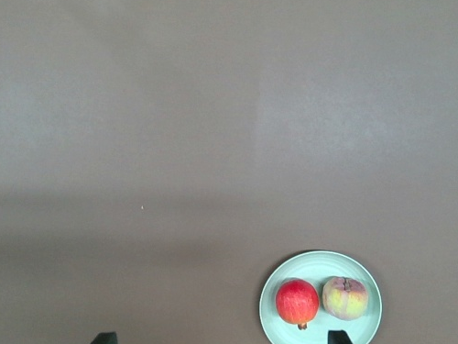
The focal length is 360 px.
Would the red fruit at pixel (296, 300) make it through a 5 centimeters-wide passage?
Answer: No.
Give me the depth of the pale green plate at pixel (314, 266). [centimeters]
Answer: Approx. 65.6 centimeters.
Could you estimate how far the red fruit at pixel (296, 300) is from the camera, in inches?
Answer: Approx. 23.7 inches.
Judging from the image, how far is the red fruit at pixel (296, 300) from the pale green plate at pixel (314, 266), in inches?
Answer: Approx. 3.3 inches.
